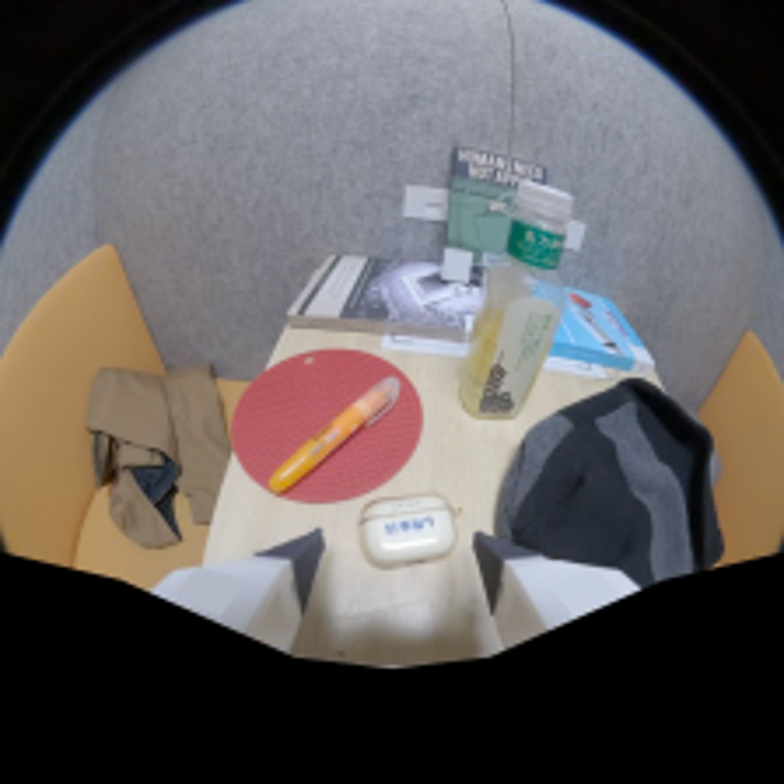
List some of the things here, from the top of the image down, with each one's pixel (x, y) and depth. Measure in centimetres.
green book: [477, 222], 36.9 cm
gray book: [348, 292], 38.5 cm
blue box: [593, 327], 36.6 cm
plastic bottle: [512, 334], 20.4 cm
red round mat: [299, 393], 28.4 cm
orange marker: [379, 397], 25.7 cm
white earbud case: [397, 530], 17.6 cm

